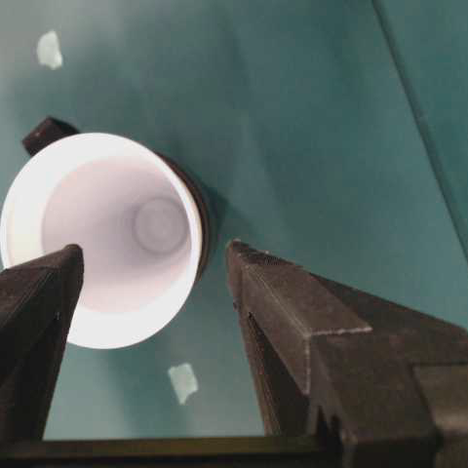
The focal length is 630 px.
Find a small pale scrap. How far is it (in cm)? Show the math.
Pixel: (184, 382)
Endpoints: (178, 365), (189, 394)
Size in pixels = √((189 − 178)² + (394 − 365)²) = 31 px
Real size ≈ 1.6 cm
Distance from the camera = focal length × real size ÷ size in pixels = 630 × 1.6 ÷ 31 = 32.5 cm
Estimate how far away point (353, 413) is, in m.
0.080
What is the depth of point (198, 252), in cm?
22.6
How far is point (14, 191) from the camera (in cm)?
24.3
